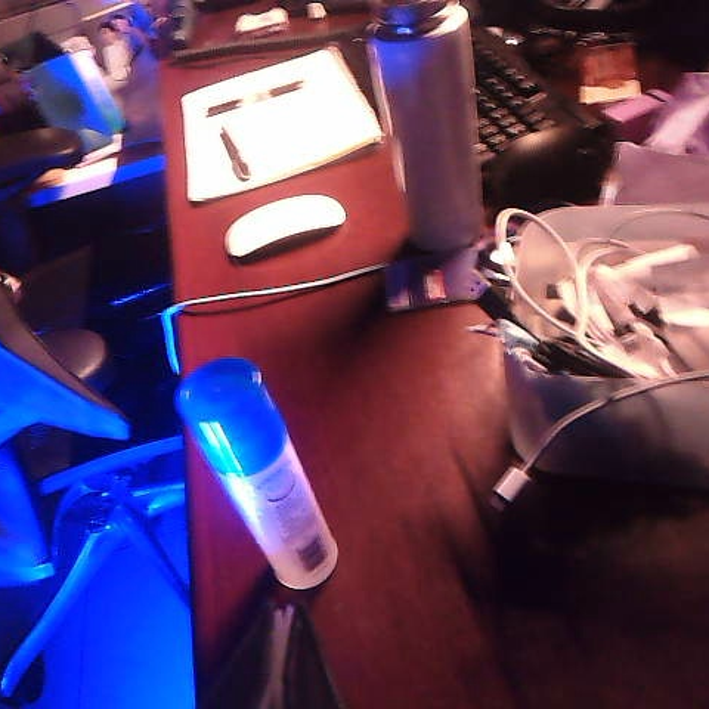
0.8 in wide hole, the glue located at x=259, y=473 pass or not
nope
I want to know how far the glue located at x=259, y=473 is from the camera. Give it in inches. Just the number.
11.9
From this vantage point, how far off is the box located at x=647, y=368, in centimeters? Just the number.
34.6
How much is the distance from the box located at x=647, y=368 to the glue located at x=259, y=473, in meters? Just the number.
0.204
